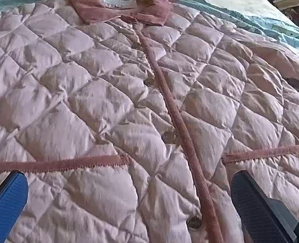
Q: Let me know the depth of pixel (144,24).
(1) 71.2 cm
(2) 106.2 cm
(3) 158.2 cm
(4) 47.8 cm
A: (4)
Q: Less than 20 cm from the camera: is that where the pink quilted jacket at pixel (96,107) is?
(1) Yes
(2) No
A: (2)
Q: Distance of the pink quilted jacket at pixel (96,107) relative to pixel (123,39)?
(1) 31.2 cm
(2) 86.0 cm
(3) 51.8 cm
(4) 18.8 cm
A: (4)
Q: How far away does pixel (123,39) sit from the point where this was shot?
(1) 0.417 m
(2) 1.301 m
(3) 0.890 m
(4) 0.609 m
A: (1)
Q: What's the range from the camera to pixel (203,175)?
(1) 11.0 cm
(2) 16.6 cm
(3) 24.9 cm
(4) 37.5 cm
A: (3)
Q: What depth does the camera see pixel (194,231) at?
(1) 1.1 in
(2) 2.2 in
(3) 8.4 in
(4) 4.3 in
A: (3)
